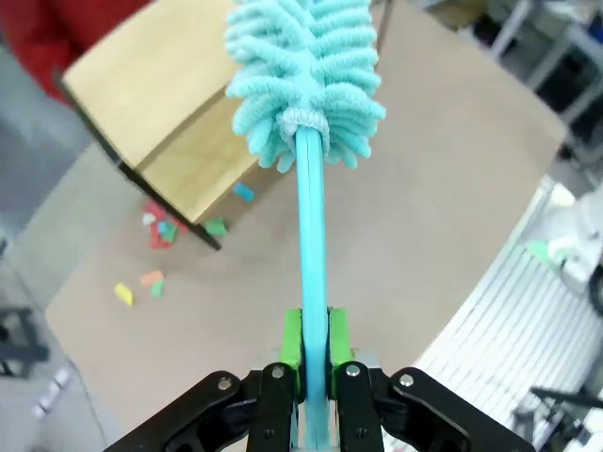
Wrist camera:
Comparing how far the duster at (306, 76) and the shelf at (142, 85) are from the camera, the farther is the shelf.
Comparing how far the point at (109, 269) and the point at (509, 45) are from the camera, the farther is the point at (509, 45).
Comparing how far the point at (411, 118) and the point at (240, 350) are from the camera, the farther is the point at (411, 118).
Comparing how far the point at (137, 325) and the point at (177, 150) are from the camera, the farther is the point at (137, 325).
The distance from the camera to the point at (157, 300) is 59 cm.
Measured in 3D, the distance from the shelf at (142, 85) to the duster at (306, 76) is 27 cm.
